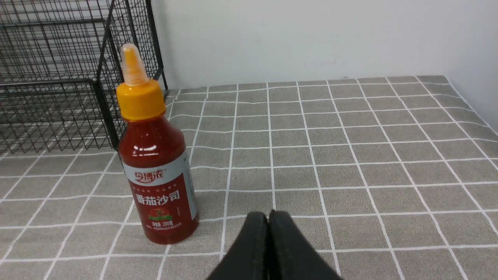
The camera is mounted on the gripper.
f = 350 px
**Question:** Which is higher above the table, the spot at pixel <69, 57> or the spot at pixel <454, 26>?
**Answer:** The spot at pixel <454, 26>.

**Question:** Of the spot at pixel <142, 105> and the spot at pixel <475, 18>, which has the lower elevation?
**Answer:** The spot at pixel <475, 18>.

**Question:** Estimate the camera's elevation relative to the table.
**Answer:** 25.9 centimeters.

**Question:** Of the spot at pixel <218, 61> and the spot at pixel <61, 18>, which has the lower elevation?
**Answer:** The spot at pixel <218, 61>.

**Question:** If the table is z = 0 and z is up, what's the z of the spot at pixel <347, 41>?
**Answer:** 6.5 centimeters.

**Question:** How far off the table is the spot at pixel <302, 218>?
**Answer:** 0.0 centimeters.

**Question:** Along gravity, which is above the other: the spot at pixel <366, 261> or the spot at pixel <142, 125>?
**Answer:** The spot at pixel <142, 125>.

